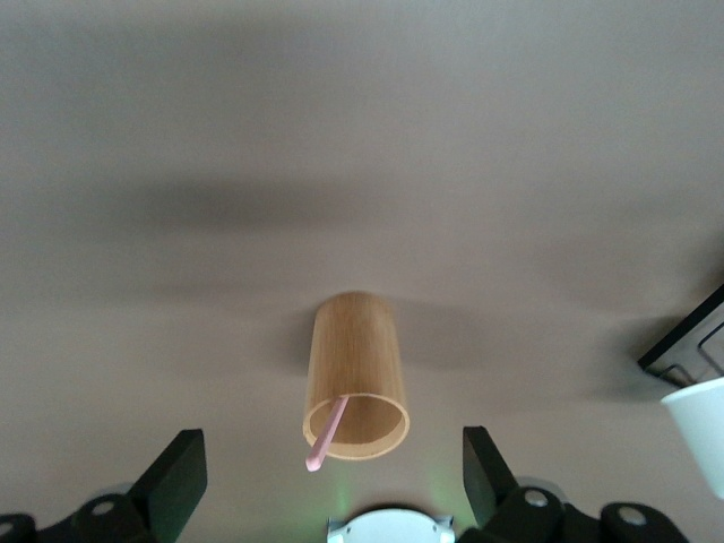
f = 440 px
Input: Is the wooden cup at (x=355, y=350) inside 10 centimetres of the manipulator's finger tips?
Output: no
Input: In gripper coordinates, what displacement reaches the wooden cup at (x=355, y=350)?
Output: 0.5 centimetres right; 2.3 centimetres down; 18.5 centimetres forward
